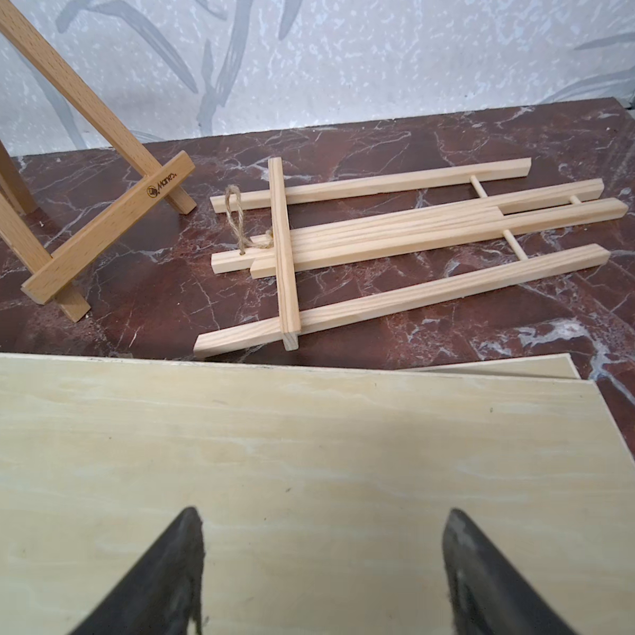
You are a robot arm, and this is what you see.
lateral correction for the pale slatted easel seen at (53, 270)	left
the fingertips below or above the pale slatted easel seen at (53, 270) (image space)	below
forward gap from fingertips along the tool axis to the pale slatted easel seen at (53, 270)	0.22 metres
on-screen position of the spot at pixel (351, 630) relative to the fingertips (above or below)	below
